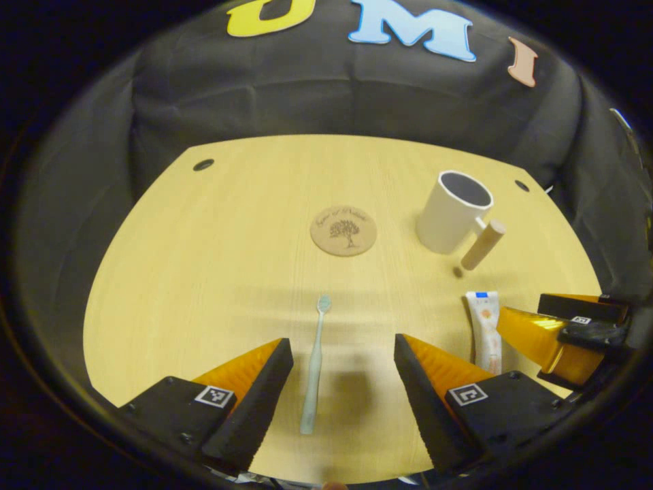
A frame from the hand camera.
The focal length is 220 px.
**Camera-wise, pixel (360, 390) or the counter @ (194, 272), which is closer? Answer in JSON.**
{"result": "pixel (360, 390)"}

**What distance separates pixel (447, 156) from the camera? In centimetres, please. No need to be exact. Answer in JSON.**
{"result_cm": 49}

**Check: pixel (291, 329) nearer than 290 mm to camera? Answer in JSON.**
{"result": true}

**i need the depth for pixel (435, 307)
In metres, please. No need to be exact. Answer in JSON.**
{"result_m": 0.23}

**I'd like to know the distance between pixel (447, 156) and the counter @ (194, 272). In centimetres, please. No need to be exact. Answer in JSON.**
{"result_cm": 65}

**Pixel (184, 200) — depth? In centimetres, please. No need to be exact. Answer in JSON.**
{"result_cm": 36}

